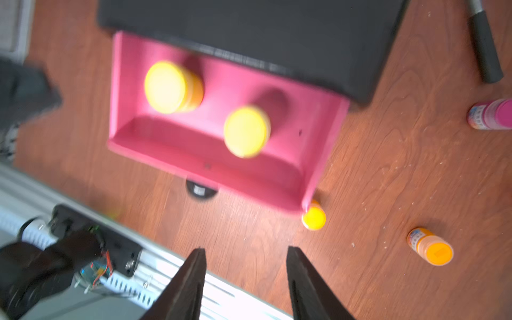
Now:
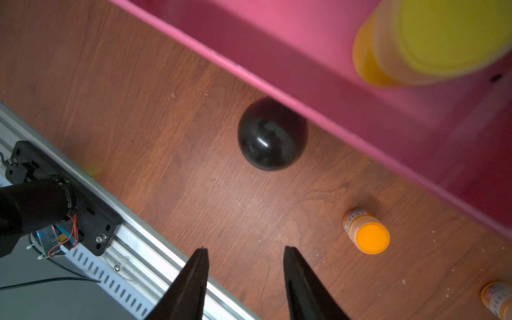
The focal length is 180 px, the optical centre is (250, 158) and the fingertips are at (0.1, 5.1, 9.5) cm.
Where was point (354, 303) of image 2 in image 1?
[323, 269]
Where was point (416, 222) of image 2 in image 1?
[349, 199]
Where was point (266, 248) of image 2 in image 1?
[250, 243]
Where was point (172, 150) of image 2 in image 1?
[167, 187]
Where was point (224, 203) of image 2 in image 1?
[213, 217]
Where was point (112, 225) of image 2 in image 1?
[135, 252]
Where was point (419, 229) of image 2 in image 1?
[352, 203]
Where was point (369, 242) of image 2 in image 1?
[313, 222]
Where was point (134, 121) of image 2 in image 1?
[136, 172]
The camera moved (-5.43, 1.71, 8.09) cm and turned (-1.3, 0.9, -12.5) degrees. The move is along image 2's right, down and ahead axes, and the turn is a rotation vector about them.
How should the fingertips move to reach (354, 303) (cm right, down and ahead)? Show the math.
In image 1: (323, 269)
Lens distortion: small
Corrected for the turn = (323, 269) rotated by (1.3, -0.9, 12.5) degrees = (294, 275)
Shift in x = 294 - 354 = -60 px
Pixels from centre = 294 - 250 = 44 px
Depth = (focal length * move right - pixels from centre * move ahead) / shift = (180 * (-5.43) - 44 * 8.09) / (-60) = (-977.4 - 355.96) / (-60) = -1333.36 / (-60) = 22.2 cm
Right of the camera: about 12.9 cm
Down from the camera: about 16.8 cm
From the fingertips = (right, down, depth) - fingertips = (12.9, 16.8, 22.2) - (0.1, 5.1, 9.5) = (12.8, 11.7, 12.7) cm
Would the fingertips close on that exact spot? no
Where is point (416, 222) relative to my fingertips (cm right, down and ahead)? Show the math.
In image 1: (349, 199)
Lens distortion: small
Corrected for the turn = (349, 199) rotated by (1.3, -0.9, 12.5) degrees = (334, 214)
Shift in x = 334 - 416 = -82 px
Pixels from centre = 334 - 250 = 84 px
Depth = (focal length * move right - pixels from centre * move ahead) / shift = (180 * (-5.43) - 84 * 8.09) / (-82) = (-977.4 - 679.56) / (-82) = -1656.96 / (-82) = 20.2 cm
Right of the camera: about 18.7 cm
Down from the camera: about 6.7 cm
From the fingertips = (right, down, depth) - fingertips = (18.7, 6.7, 20.2) - (0.1, 5.1, 9.5) = (18.6, 1.6, 10.7) cm
Would the fingertips close on that exact spot? no
